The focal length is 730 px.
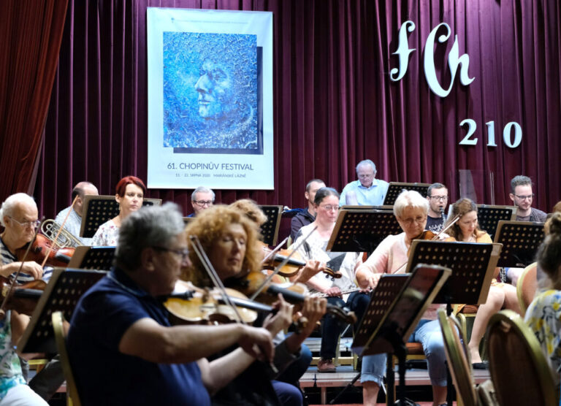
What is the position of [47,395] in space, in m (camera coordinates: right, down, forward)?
(-1.18, 0.97, 3.71)

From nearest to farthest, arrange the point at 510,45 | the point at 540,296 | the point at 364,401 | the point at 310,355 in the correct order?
1. the point at 540,296
2. the point at 310,355
3. the point at 364,401
4. the point at 510,45

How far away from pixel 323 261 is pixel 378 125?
11.8ft

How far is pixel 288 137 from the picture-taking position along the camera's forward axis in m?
7.93

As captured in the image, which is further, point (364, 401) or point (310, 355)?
point (364, 401)

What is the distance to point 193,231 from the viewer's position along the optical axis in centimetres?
251

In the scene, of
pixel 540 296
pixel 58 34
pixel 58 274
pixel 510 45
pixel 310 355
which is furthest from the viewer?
pixel 510 45

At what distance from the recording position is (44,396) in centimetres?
369

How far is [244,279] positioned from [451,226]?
2.72 metres

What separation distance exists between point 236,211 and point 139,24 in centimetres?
552

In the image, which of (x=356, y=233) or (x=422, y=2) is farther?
(x=422, y=2)

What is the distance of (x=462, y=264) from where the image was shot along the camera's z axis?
11.9 ft

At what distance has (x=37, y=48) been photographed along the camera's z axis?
23.4ft

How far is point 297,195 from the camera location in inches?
315

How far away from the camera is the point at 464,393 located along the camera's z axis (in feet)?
6.11

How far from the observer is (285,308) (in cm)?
208

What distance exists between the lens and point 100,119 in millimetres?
7484

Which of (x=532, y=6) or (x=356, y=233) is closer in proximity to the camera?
(x=356, y=233)

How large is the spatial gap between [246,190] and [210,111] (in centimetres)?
92

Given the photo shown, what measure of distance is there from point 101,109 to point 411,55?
345cm

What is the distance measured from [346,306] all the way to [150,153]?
3.53 m

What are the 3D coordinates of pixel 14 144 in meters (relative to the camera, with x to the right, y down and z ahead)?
(-2.56, -0.56, 7.08)

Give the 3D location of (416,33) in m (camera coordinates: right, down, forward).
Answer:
(1.52, -1.90, 8.23)
